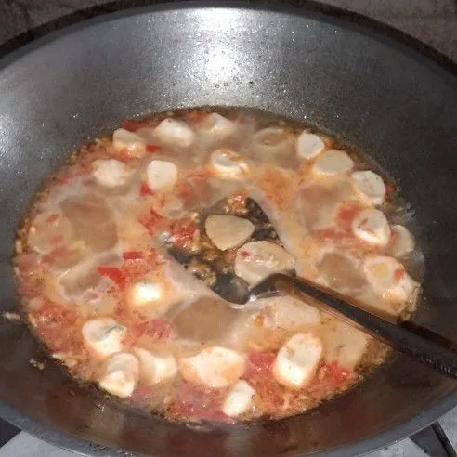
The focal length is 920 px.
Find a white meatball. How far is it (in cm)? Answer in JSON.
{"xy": [213, 367], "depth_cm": 54.8}
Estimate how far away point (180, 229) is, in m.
0.612
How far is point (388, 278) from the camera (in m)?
0.589
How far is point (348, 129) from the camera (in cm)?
67.2
